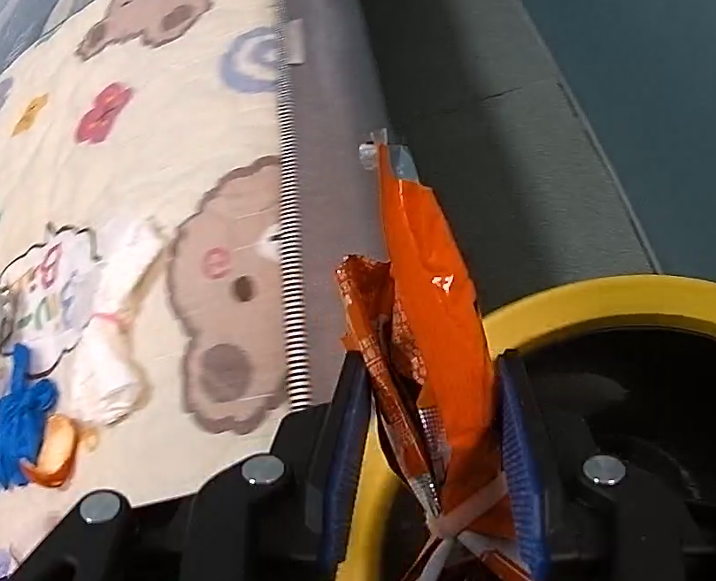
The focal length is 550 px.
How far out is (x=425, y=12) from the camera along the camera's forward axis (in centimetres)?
117.0

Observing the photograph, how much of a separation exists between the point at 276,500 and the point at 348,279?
2.40 inches

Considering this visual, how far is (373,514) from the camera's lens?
0.788 ft

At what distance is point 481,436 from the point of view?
0.11 metres

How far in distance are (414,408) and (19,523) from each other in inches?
16.63

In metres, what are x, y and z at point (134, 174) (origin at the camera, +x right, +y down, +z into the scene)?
(-0.199, -0.096, 0.444)

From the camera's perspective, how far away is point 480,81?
3.346 feet

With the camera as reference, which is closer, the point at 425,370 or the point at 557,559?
the point at 557,559

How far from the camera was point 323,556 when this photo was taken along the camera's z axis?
0.07 meters

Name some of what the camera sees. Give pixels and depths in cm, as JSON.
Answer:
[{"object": "cream quilt", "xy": [139, 150], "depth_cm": 45.5}, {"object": "orange snack wrapper", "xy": [440, 327], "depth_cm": 11.6}]

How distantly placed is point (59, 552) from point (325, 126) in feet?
1.43

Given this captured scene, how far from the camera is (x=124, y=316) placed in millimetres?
376

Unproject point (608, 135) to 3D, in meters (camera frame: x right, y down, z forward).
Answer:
(0.406, -0.249, 0.794)

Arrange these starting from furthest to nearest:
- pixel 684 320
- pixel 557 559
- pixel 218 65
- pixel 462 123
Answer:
pixel 462 123 > pixel 218 65 > pixel 684 320 > pixel 557 559

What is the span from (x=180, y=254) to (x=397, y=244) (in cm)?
29.5

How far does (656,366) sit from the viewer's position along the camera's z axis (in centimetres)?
25.4

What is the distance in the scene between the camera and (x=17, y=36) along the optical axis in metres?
0.95

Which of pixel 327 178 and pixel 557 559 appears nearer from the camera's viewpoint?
pixel 557 559
